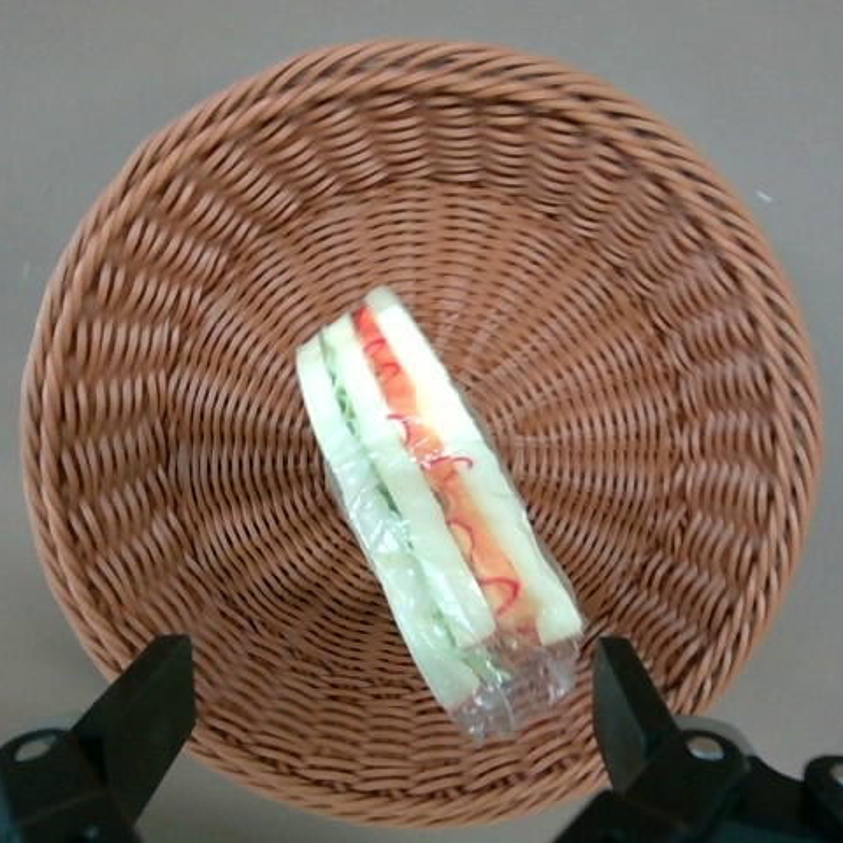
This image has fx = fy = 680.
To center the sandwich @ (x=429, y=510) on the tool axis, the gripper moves 0.01 metres right and 0.02 metres up.
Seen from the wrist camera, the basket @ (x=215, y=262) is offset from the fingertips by 0.08 metres left.
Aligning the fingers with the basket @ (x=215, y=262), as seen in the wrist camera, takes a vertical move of 0.10 metres up.
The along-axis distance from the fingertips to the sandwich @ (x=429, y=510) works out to 0.05 metres.
